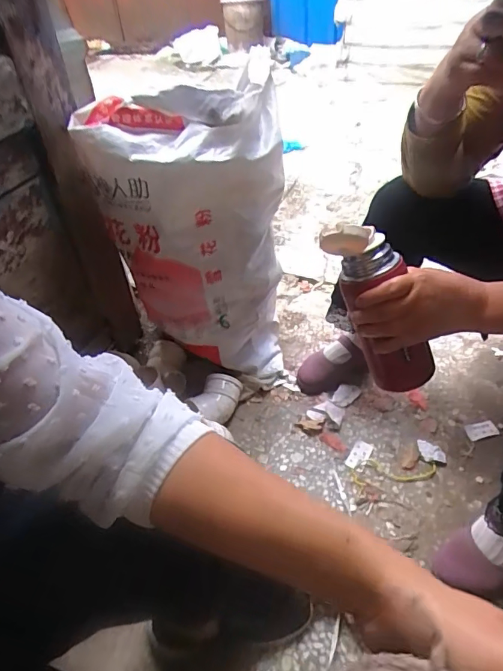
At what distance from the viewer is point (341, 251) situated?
0.49m

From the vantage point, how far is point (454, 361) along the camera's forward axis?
1.07m

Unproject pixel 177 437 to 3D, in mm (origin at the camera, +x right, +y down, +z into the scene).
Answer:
(-50, 70, 309)

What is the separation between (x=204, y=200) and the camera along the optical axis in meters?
0.73

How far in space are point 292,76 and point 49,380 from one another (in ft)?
9.09

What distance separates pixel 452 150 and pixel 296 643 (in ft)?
2.42

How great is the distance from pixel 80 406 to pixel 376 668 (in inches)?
8.58

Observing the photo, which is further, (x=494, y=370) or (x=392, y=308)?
(x=494, y=370)

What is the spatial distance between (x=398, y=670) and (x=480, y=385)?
909 millimetres

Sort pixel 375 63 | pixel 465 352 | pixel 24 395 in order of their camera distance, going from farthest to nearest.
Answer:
pixel 375 63, pixel 465 352, pixel 24 395

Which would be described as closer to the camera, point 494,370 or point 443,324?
point 443,324

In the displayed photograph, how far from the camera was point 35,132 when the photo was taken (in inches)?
27.96

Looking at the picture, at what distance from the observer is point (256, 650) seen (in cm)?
65.8

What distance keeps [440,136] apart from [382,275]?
0.24 metres

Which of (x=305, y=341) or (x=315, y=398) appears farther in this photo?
(x=305, y=341)

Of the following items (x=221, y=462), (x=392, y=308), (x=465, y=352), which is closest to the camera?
(x=221, y=462)

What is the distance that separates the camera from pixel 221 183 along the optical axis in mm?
726

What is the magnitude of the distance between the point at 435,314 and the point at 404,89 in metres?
2.36

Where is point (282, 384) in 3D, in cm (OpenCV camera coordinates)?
(6.9, 11.0, 101.3)

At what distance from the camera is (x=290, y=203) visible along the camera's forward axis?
1600mm

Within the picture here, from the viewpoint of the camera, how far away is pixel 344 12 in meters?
2.27

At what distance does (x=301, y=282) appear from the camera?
50.08 inches

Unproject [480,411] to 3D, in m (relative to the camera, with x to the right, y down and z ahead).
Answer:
(0.480, 0.159, 0.947)
